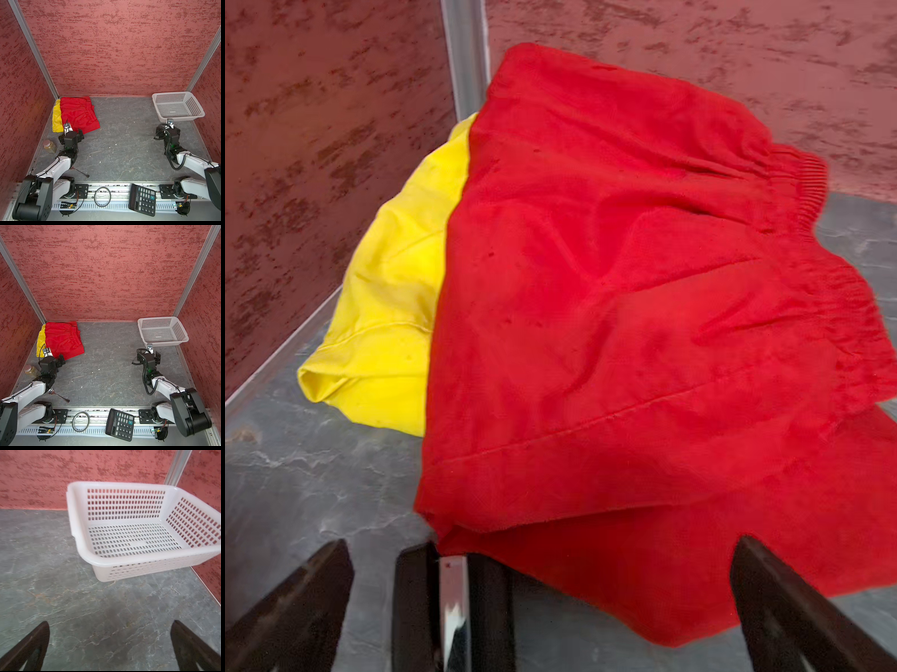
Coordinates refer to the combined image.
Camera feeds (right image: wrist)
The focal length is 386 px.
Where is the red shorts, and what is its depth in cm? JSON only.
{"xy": [648, 325], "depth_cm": 18.1}
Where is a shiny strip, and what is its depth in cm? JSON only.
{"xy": [453, 611], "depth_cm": 15.1}
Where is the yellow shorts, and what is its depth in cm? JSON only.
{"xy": [388, 308], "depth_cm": 23.2}
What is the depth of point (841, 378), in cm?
20.2
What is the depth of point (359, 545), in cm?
19.1
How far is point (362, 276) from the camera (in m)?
0.250
